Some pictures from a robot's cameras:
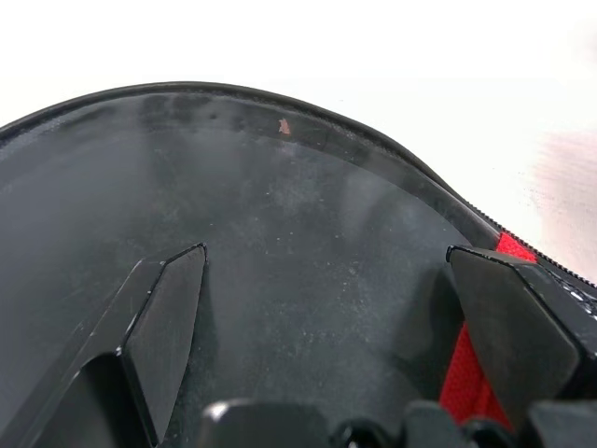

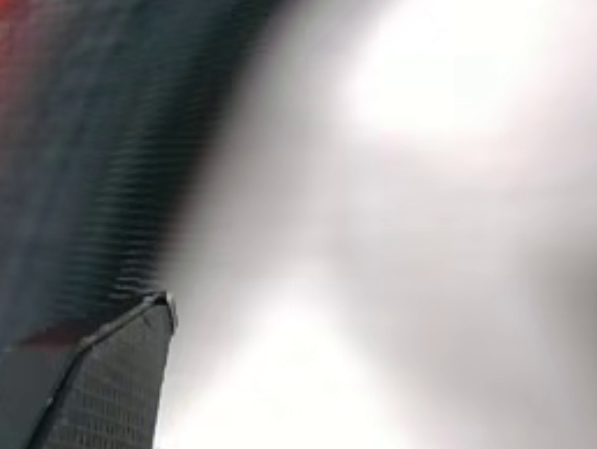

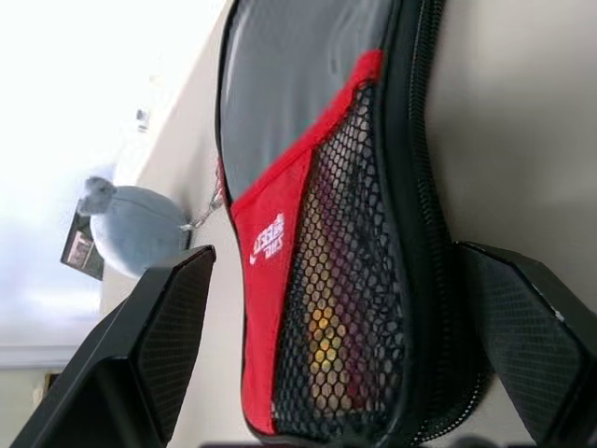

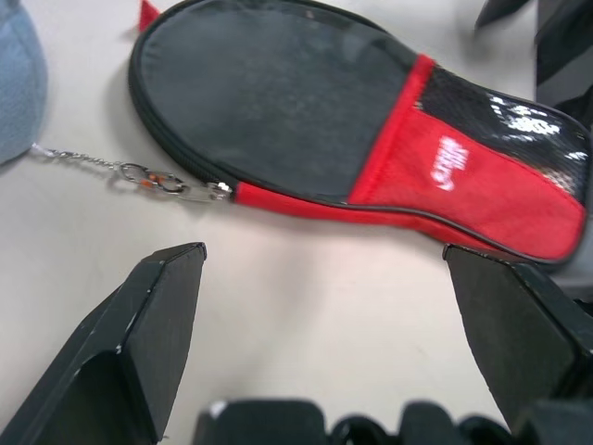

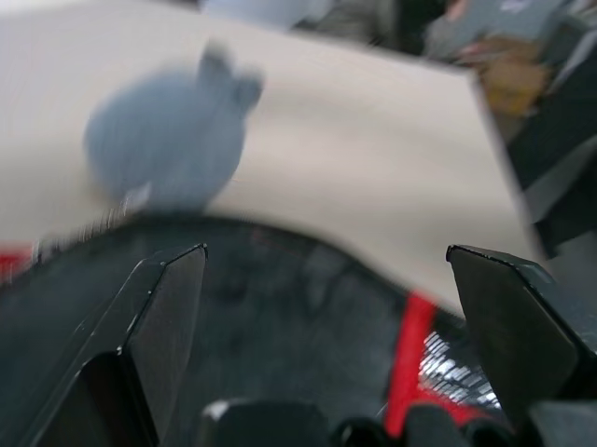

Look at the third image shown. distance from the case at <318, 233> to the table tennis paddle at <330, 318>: 1.2 in.
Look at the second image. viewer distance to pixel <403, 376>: 5.9 in.
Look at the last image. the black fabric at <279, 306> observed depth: 7.0 in.
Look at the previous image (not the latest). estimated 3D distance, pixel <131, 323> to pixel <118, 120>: 6.6 in.
